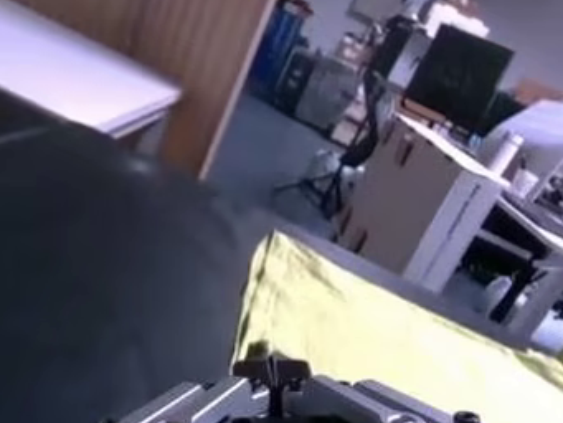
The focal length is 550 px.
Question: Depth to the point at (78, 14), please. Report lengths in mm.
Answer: 1395 millimetres

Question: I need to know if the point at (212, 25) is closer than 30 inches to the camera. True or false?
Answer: False

